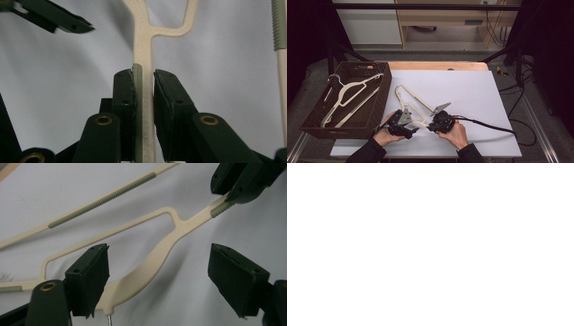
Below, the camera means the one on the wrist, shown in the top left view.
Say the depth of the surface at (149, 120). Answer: about 3.4 inches
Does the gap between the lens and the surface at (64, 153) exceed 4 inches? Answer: no
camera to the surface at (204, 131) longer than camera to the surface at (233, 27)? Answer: no
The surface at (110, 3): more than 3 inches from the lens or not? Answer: yes
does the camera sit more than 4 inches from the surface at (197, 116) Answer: no
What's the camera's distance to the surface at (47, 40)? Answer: about 7.2 inches
